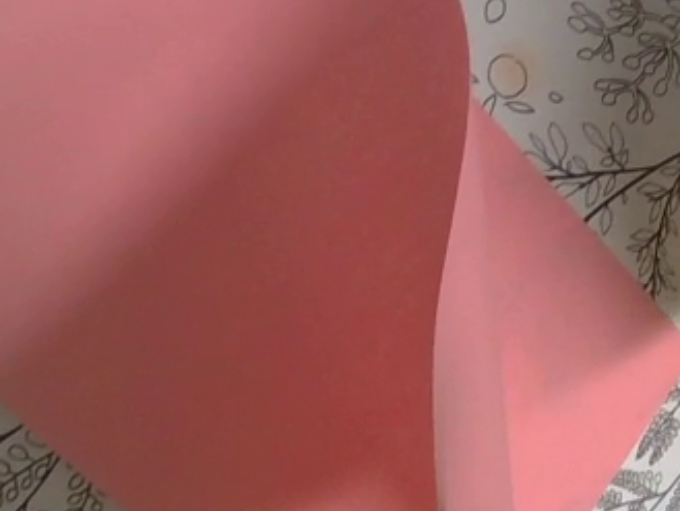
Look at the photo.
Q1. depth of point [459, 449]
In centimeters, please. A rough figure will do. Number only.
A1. 15

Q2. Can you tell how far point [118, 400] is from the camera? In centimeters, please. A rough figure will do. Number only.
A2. 13

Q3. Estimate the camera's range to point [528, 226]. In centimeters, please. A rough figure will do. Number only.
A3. 16

